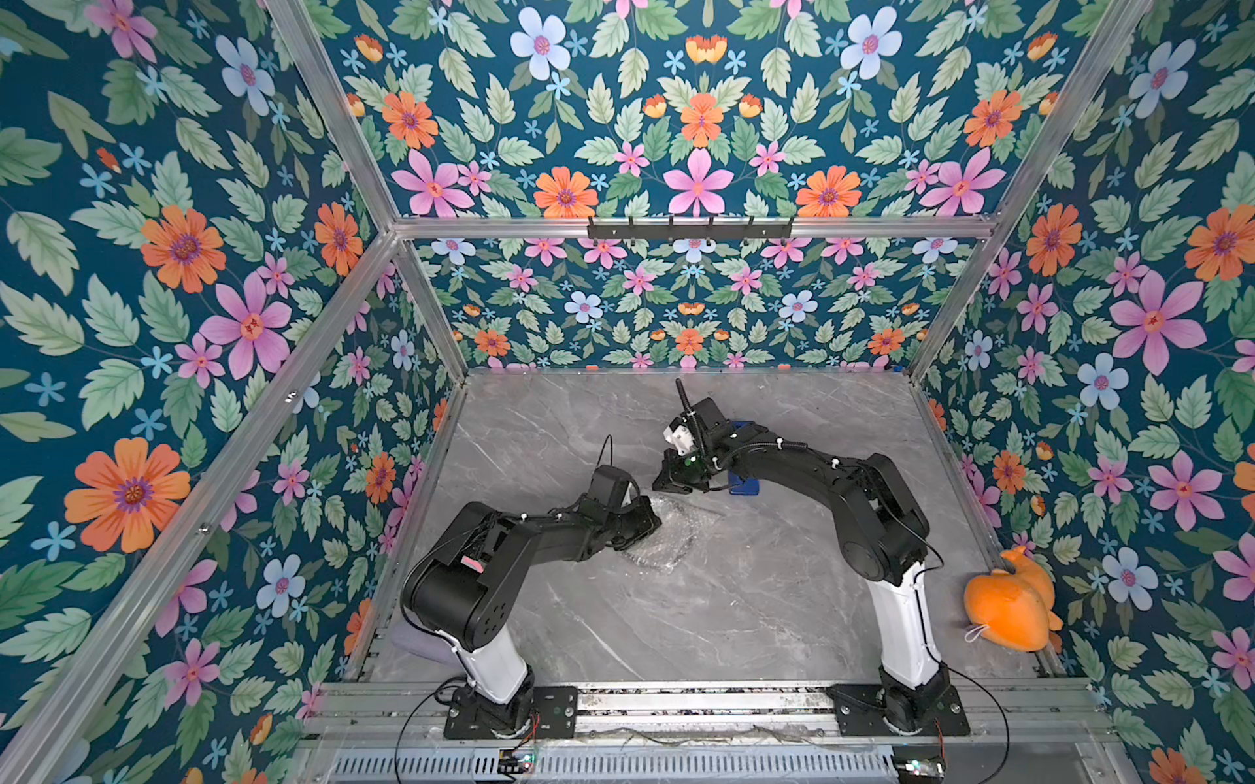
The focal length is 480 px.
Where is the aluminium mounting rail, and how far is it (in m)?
(338, 711), 0.771 m
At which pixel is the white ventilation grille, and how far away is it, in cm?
(340, 763), 71.3 cm
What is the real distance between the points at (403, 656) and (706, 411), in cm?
65.2
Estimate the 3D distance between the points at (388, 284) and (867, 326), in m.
1.074
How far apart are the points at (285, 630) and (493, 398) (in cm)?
59.8
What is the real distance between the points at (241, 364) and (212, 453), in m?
0.126
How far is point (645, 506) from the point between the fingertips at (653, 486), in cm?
9.2
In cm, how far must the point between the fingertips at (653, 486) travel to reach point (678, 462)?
10.2
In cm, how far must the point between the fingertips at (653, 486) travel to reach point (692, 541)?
12.9
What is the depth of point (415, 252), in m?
1.005
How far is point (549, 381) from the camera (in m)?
1.211
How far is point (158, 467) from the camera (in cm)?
53.5
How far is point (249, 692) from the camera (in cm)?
65.0
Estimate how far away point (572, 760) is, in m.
0.714
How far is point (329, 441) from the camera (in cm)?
81.3
